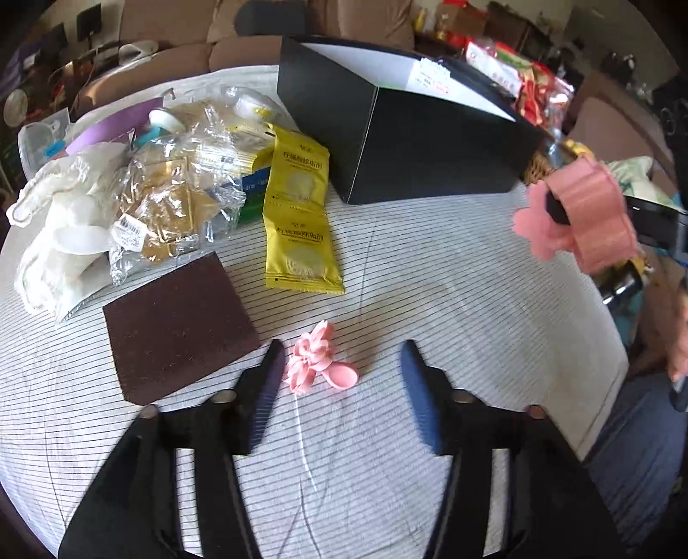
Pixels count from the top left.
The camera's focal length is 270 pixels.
Checking: how far is the spot at (186, 428) from my camera right now? Tell me briefly.
Its depth is about 6.4 cm.
How far away does the spot at (189, 403) sit from the point where this was shot? Tell me briefly.
Estimated at 13.3 cm.
Which is closest to the camera between the spot at (173, 255) and the spot at (414, 354)? Tell me briefly.
the spot at (414, 354)
Estimate how far from the lens the spot at (406, 237) is. Tell me briefly.
Around 23.8 cm.
How far into the scene is the spot at (481, 262), counting from the camera? Tell me briefly.
It's roughly 24.2 cm from the lens.
Compute the norm of the vector from the spot at (414, 354) to the spot at (173, 255). Tell me briefly.
Approximately 16.7 cm.
Compute the depth of the spot at (293, 146) in camera coordinates. Tell me briefly.
The camera is 21.9 cm from the spot at (293, 146).
